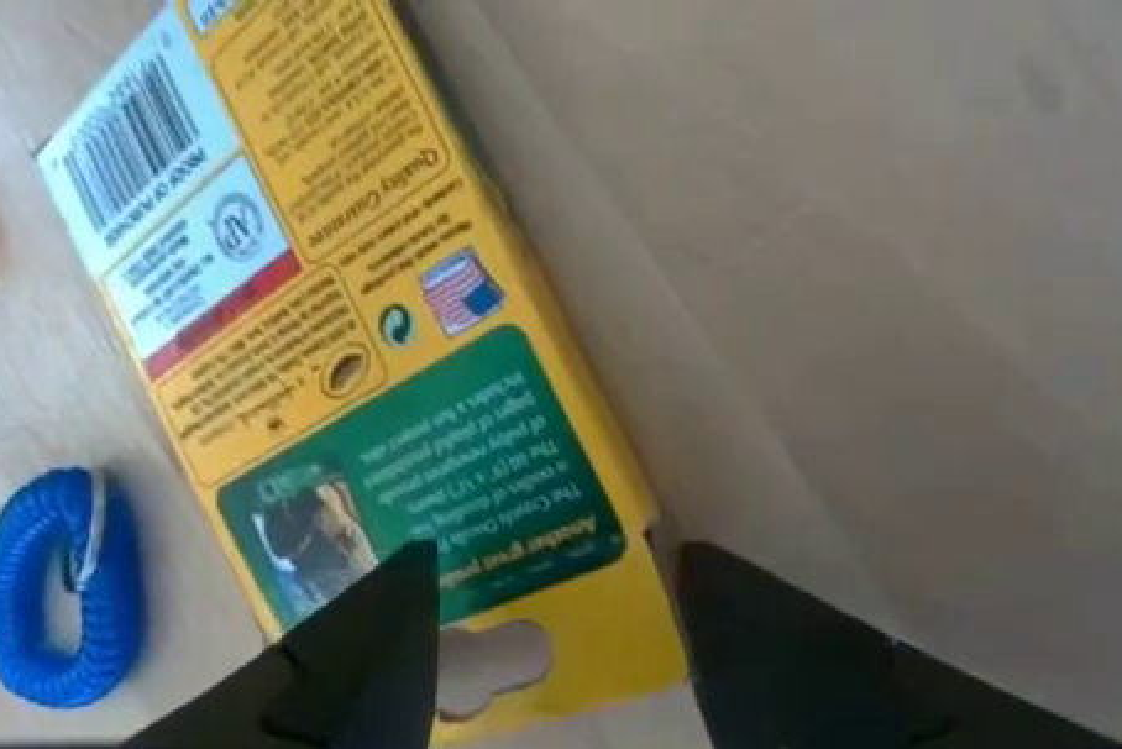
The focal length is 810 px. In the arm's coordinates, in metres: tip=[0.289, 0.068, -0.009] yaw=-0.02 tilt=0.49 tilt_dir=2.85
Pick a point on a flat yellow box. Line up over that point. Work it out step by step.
Flat yellow box: at (364, 372)
Spot straight below the gripper: (574, 578)
Offset right in the picture ~ -0.027 m
Offset up in the picture ~ 0.027 m
Picture right, in the arm's axes = (cos(yaw), sin(yaw)) = (cos(-0.02), sin(-0.02)) = (1.000, -0.020)
Picture up, in the arm's axes = (-sin(yaw), cos(yaw)) = (0.020, 1.000)
Move = offset right * picture right + offset up * picture up = -0.027 * (1.000, -0.020) + 0.027 * (0.020, 1.000) = (-0.026, 0.028) m
Goal = tip + move = (0.289, 0.068) + (-0.026, 0.028) = (0.263, 0.096) m
Distance to move = sqrt((-0.026)**2 + 0.028**2) = 0.038 m
Lined up to begin with (within 0.02 m)? 0.038 >= 0.02, so no
